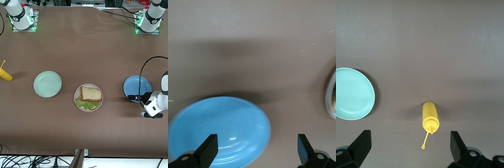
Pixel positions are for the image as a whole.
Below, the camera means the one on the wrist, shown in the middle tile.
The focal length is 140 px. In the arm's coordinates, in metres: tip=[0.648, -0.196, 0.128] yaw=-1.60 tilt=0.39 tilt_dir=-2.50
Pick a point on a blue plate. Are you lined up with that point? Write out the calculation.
Blue plate: pixel (218, 127)
Where the gripper would land: (245, 90)
Offset right in the picture ≈ -0.066 m
Offset up in the picture ≈ -0.078 m
Picture right, in the arm's axes = (cos(yaw), sin(yaw)) = (cos(-1.60), sin(-1.60)) = (-0.029, -1.000)
Picture up, in the arm's axes = (-sin(yaw), cos(yaw)) = (1.000, -0.029)
Move = offset right * picture right + offset up * picture up = -0.066 * (-0.029, -1.000) + (-0.078) * (1.000, -0.029) = (-0.076, 0.068) m
Goal = tip + move = (0.648, -0.196) + (-0.076, 0.068) = (0.572, -0.128) m
Distance to move = sqrt((-0.076)^2 + 0.068^2) = 0.102 m
Lined up (within 0.02 m)? 0.102 >= 0.02, so no
